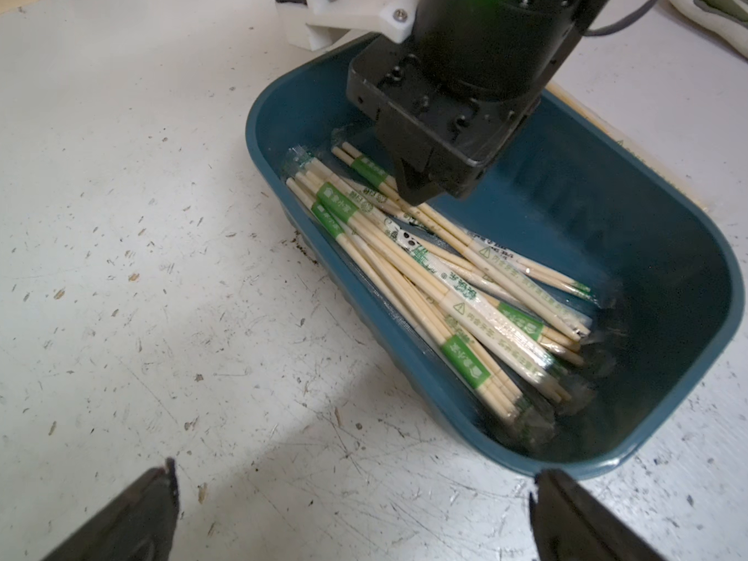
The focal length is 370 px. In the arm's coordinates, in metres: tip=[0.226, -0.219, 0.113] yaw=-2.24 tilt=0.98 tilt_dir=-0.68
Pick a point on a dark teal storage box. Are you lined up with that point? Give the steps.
Dark teal storage box: pixel (584, 211)
Spot straight below the gripper: (354, 493)
Offset right in the picture ≈ 0.147 m
Offset up in the picture ≈ 0.145 m
Picture right, in the arm's axes = (cos(yaw), sin(yaw)) = (cos(-2.24), sin(-2.24)) = (-0.620, -0.784)
Picture up, in the arm's axes = (-sin(yaw), cos(yaw)) = (0.784, -0.620)
Move = offset right × picture right + offset up × picture up = 0.147 × (-0.620, -0.784) + 0.145 × (0.784, -0.620) = (0.023, -0.205) m
Target = tip + move = (0.226, -0.219) + (0.023, -0.205) = (0.249, -0.424) m
Distance to move = √(0.023² + (-0.205)²) = 0.206 m
Lined up (within 0.02 m)? 0.206 ≥ 0.02, so no
